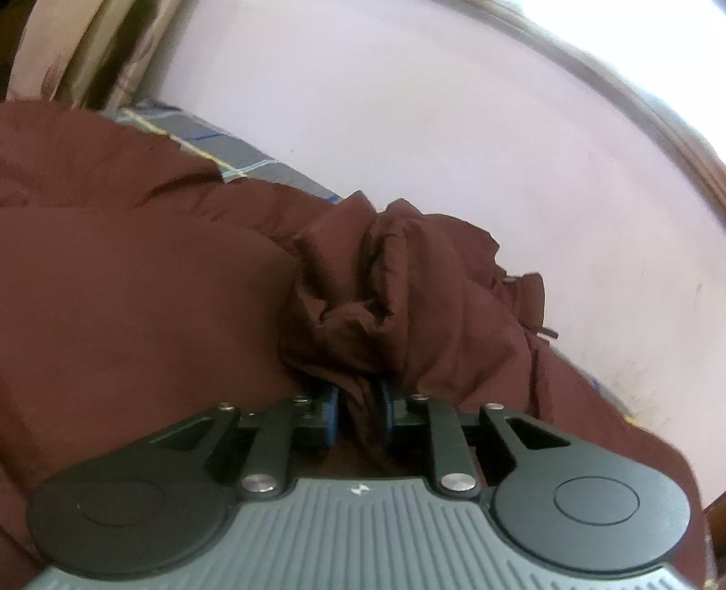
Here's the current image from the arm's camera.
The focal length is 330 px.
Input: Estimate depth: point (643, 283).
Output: Roughly 49.9 centimetres.
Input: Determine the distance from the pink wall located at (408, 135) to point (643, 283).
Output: Roughly 51.6 centimetres.
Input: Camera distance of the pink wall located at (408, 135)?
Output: Roughly 54.0 centimetres.
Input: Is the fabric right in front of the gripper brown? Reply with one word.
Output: Yes
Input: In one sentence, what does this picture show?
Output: A two-fingered gripper is up against a bunched-up piece of brown fabric, with a pale wall behind it.
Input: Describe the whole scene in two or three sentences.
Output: A dark gripper with two fingers reaches in from the bottom of the view, with brown fabric bunched up at its fingertips and spread out on both sides. Behind the fabric, part of a grey material with yellow, blue and white lines can be seen. A plain pale wall fills much of the background, with a bright area at the top right.
